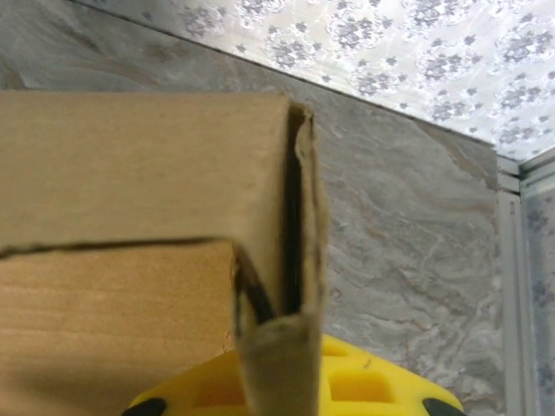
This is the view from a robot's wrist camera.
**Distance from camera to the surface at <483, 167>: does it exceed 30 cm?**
Yes

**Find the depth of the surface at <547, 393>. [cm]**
51.1 cm

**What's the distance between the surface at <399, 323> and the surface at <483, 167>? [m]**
0.276 m

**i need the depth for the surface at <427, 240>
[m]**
0.493 m

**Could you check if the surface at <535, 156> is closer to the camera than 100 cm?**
Yes

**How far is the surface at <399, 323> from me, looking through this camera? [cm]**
44.7 cm

